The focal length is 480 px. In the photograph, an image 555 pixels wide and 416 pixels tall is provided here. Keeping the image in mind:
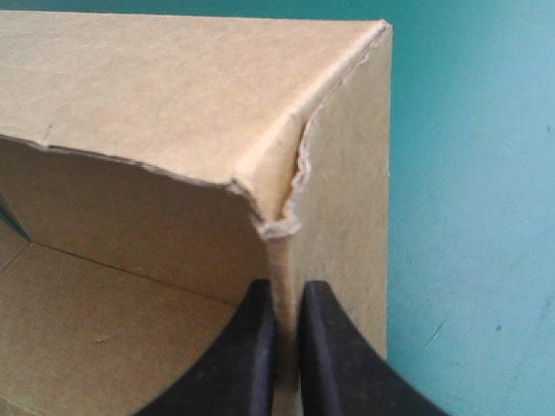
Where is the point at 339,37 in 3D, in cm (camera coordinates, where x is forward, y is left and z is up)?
(12.8, -1.7, 4.6)

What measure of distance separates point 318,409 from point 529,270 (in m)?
0.313

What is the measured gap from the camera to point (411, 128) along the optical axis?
429mm

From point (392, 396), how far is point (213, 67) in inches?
3.54

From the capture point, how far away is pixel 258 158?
0.089m

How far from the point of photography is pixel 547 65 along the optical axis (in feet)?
1.389

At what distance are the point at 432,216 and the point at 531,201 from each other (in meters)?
0.073

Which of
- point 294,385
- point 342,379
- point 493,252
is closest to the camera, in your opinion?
point 342,379

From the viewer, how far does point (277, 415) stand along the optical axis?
0.115 meters

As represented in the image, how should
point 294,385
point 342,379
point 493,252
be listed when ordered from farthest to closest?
1. point 493,252
2. point 294,385
3. point 342,379

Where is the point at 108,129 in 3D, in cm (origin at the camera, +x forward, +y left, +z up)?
(10.7, 3.7, 1.7)

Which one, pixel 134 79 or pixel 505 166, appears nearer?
pixel 134 79

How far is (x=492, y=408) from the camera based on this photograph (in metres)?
0.306

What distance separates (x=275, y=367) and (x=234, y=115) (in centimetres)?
5.4

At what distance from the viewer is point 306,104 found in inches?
4.03

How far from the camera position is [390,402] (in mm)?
71

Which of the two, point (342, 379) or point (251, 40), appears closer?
point (342, 379)

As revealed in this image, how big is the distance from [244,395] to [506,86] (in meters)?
0.429

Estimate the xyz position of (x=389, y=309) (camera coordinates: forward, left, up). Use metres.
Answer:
(0.355, -0.082, -0.074)

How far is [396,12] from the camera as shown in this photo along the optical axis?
52.1 cm

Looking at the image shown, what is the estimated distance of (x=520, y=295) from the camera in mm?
336

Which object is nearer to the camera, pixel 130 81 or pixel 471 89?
pixel 130 81

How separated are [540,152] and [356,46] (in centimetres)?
32.3
